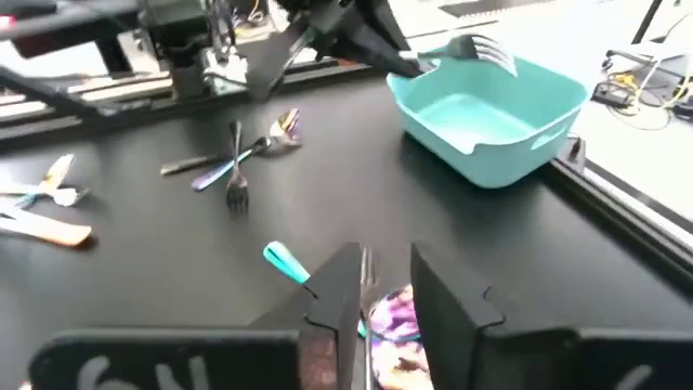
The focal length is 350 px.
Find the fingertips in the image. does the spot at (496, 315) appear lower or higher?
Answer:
The spot at (496, 315) is lower in the image.
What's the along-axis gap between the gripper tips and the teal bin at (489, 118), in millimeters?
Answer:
395 millimeters or so.
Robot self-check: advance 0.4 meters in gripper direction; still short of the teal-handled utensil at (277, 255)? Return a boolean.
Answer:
false
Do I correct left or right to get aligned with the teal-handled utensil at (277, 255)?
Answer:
That's left.
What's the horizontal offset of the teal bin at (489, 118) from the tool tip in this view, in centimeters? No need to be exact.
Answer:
18 centimeters right, roughly.
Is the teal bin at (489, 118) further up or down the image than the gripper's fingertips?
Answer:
In the image, the teal bin at (489, 118) appears further up.
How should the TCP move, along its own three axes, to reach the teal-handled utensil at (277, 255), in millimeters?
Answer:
Move 81 millimeters left, 113 millimeters down and 198 millimeters forward.
